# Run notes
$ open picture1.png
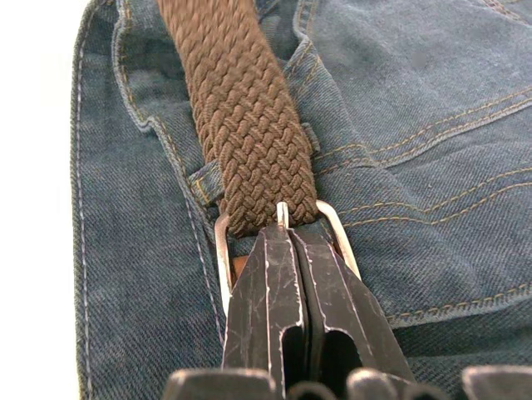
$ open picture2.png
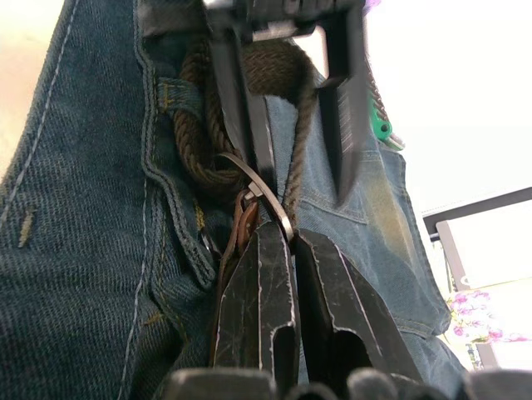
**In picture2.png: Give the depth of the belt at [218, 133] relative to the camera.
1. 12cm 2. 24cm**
1. 12cm

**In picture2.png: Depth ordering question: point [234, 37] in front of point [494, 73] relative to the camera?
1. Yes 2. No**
1. Yes

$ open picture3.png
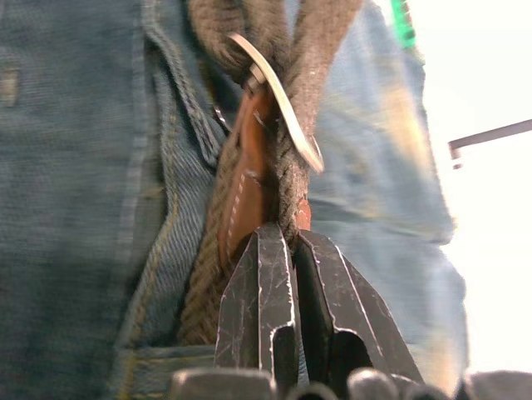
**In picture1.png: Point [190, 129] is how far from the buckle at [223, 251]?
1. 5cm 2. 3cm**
1. 5cm

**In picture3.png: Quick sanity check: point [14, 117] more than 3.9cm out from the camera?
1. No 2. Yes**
2. Yes

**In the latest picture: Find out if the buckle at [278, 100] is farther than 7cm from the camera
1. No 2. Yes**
2. Yes

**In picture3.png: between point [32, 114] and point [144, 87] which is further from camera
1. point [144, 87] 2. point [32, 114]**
1. point [144, 87]

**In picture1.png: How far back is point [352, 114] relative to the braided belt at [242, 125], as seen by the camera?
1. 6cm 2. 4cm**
2. 4cm

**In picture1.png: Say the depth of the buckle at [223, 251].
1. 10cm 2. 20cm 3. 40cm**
1. 10cm

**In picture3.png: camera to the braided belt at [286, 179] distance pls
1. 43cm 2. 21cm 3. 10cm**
3. 10cm

